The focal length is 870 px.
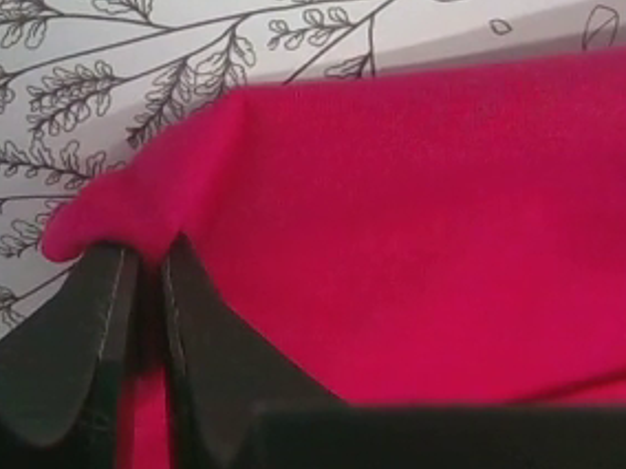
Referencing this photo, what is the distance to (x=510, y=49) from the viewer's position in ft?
0.496

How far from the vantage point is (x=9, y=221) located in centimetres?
14.4

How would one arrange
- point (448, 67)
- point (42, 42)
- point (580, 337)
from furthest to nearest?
point (580, 337) → point (448, 67) → point (42, 42)

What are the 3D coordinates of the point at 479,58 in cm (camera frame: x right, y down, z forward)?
(2.8, -3.0, 15.1)

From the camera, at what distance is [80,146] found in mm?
140

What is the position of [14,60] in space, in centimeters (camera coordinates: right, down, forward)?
(-4.7, -2.7, 13.0)

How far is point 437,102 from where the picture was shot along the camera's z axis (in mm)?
147

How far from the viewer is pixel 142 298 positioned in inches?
5.16

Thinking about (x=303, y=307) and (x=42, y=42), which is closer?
(x=42, y=42)

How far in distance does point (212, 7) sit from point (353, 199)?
42 millimetres

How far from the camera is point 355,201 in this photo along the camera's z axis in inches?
6.04

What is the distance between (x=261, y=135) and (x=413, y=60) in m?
0.028

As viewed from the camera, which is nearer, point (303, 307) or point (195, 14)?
point (195, 14)

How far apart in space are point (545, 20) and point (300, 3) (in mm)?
42

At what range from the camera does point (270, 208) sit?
151 millimetres

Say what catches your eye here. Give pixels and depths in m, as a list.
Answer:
- red t-shirt (523, 203): 0.160 m

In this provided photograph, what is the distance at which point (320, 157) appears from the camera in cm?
14.7

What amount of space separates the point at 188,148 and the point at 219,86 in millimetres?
12
